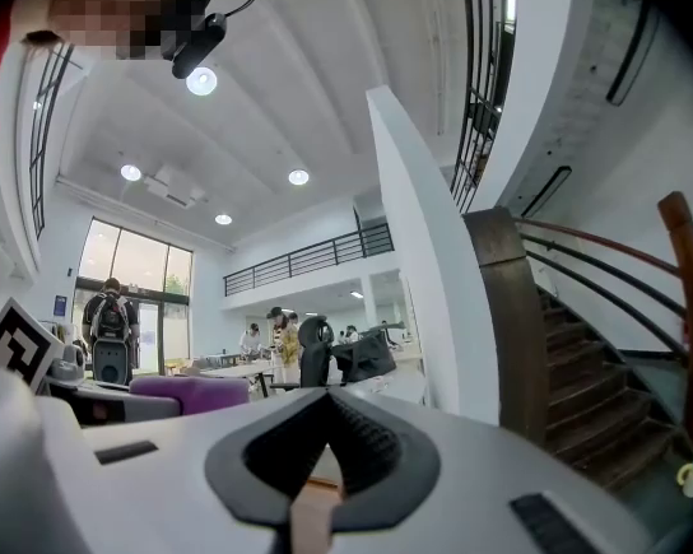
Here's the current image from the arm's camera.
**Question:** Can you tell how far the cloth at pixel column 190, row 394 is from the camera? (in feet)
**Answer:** 0.4

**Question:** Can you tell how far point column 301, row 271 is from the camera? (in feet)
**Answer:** 16.8

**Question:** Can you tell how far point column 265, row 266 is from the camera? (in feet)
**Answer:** 17.9

